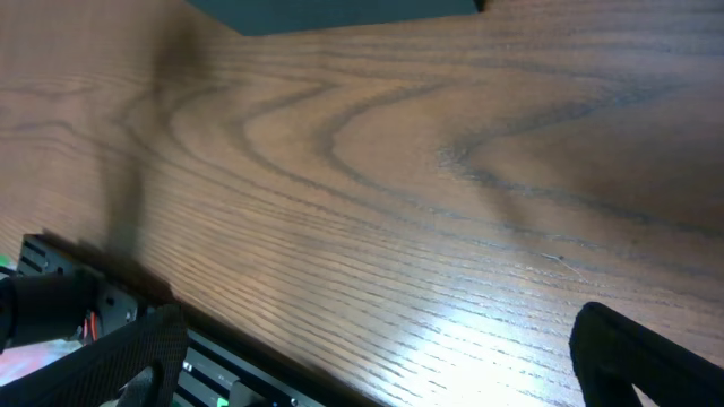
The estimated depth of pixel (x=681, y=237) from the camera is 161 mm.
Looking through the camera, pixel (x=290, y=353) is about 265 mm away.
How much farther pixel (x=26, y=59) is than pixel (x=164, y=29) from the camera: 204 mm.
